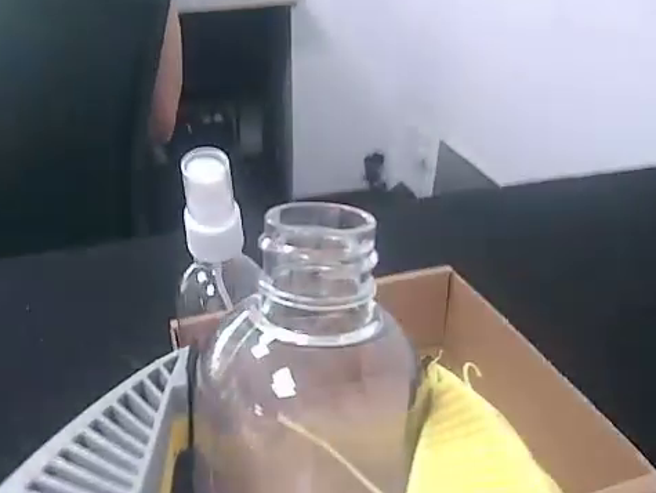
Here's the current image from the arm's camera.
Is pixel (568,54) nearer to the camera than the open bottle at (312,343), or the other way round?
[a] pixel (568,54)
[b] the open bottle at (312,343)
[b]
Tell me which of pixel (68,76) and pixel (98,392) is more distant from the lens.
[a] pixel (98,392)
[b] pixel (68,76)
[b]
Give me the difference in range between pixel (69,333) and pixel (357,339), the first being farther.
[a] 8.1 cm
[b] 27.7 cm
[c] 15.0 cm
[b]
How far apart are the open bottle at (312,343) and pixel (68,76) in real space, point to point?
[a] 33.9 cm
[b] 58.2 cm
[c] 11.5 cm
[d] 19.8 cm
[b]
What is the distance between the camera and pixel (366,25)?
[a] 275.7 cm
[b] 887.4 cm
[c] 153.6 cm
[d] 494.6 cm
[c]
